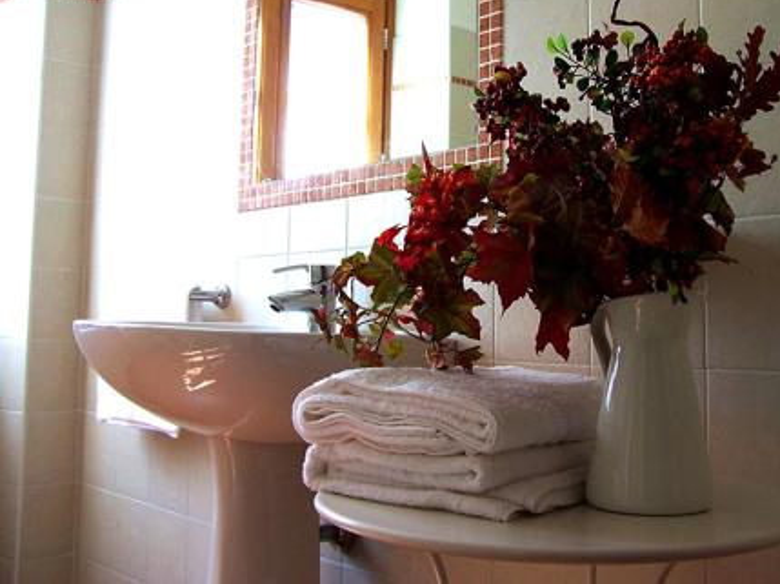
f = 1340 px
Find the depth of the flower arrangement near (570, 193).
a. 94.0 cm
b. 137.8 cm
b.
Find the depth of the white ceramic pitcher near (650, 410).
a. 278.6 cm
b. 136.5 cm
b.
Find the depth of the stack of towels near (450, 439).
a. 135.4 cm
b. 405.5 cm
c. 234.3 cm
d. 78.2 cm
a.
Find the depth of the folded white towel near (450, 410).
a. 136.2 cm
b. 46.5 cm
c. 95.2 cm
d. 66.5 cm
a.
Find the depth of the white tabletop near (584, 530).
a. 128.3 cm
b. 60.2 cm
a.
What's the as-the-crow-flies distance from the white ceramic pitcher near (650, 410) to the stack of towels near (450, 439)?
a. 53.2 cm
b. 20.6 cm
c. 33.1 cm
b.
